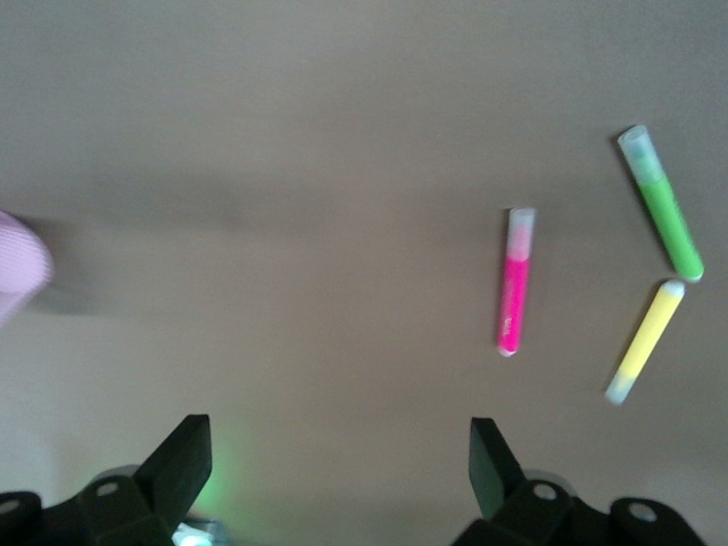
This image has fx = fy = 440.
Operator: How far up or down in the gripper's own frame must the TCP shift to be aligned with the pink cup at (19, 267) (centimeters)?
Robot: It's 5.6 cm up.
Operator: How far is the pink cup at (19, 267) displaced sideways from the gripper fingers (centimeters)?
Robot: That's 24.5 cm to the left.
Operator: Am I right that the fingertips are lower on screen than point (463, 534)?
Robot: No.
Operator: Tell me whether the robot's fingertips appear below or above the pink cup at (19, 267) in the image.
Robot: The robot's fingertips appear below the pink cup at (19, 267) in the image.
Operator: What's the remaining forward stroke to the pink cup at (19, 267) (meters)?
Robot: Roughly 0.162 m.
